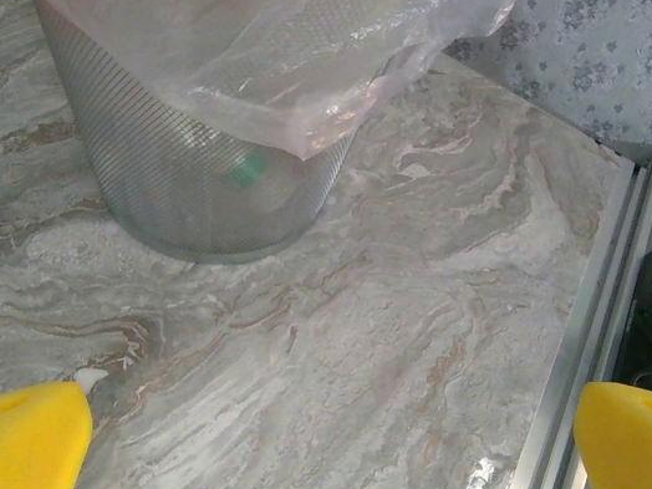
(1) Estimate the true distance between pixel (x=249, y=87) and the green cap at (x=248, y=167). Measure in mm. A rough figure will do.
Solution: Around 89 mm
(2) Camera-to-green cap at (x=248, y=167) range? Measure in mm. A rough figure will do.
Solution: Around 321 mm
(3) How far do you reckon pixel (x=233, y=173) is from pixel (x=549, y=90)? Measure in mm. A rough figure will do.
Solution: Around 561 mm
(4) Do you think pixel (x=157, y=184) or pixel (x=375, y=71) is closer to the camera?
Solution: Pixel (x=375, y=71)
(5) Looking at this photo, is pixel (x=549, y=90) or pixel (x=233, y=173) farther from where the picture was taken?
Solution: Pixel (x=549, y=90)
(6) Give the depth of pixel (x=590, y=42) relative to the camera. Measure in mm. A rough figure will do.
Solution: Around 625 mm
